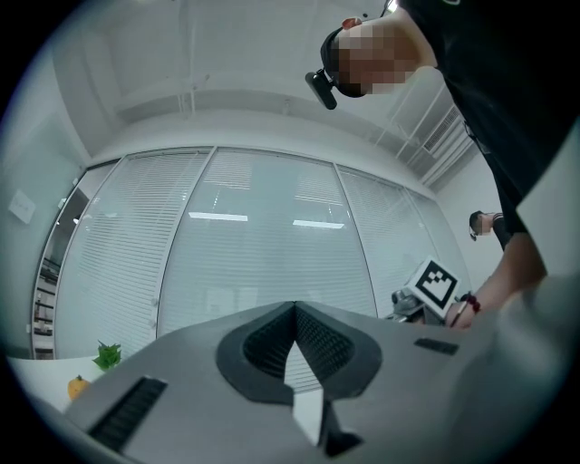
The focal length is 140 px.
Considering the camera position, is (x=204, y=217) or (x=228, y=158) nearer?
(x=204, y=217)

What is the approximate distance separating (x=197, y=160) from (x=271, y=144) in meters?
0.673

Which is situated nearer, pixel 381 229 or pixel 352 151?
pixel 381 229

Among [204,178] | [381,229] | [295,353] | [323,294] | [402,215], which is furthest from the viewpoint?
[402,215]

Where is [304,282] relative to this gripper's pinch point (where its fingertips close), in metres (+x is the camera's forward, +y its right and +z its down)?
(0.521, 0.062, 0.191)

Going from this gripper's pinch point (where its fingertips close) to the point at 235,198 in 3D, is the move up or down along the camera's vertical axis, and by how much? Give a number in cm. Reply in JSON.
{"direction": "up", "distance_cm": 25.9}

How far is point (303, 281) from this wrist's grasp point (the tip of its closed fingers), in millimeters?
556

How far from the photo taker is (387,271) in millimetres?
760

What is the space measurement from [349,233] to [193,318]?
94.5cm

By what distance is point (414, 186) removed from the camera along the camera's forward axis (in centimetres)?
155.6

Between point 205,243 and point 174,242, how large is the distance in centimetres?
17.2

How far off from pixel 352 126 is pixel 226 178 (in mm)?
2046

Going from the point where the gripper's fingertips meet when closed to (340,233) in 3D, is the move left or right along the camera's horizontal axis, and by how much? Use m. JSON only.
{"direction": "right", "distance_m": 0.302}

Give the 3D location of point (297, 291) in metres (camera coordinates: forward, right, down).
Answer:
(0.603, 0.034, 0.278)

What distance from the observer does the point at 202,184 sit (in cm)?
78.8

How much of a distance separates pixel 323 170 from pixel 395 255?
89.3 cm

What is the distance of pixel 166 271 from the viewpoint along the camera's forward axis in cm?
49.8

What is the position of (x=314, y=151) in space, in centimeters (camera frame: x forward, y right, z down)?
(124.1, 23.5, -79.8)

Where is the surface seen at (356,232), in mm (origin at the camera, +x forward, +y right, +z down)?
(855, 439, 6)

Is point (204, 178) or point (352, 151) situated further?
point (352, 151)

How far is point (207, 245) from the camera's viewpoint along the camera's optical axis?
0.615m

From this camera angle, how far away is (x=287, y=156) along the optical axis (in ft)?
3.675

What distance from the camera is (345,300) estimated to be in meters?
0.622

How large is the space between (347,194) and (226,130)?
1.384m

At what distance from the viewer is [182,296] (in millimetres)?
471

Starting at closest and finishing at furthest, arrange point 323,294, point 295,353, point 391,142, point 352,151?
point 295,353
point 323,294
point 352,151
point 391,142

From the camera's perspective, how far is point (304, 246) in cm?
72.5
